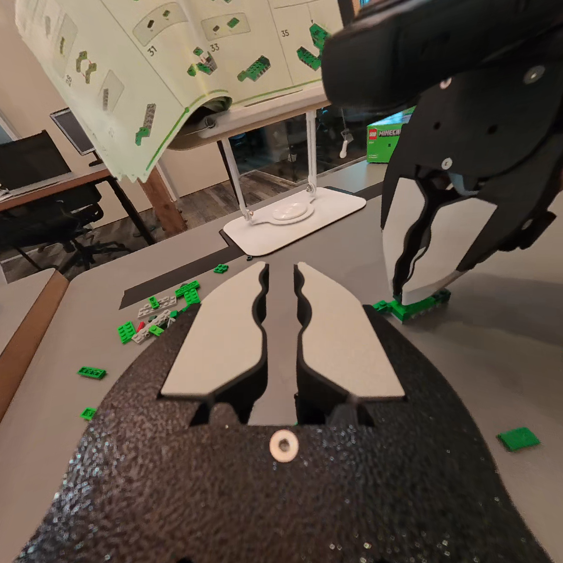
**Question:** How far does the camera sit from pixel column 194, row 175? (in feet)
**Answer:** 11.1 feet.

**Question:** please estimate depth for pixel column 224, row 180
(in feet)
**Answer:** 11.8 feet.

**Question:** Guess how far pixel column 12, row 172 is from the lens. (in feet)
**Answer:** 5.8 feet.

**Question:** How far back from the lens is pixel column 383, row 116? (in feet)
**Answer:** 9.1 feet.

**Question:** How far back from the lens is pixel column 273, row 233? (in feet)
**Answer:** 1.3 feet.

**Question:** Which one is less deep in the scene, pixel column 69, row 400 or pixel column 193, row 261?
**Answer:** Pixel column 69, row 400.

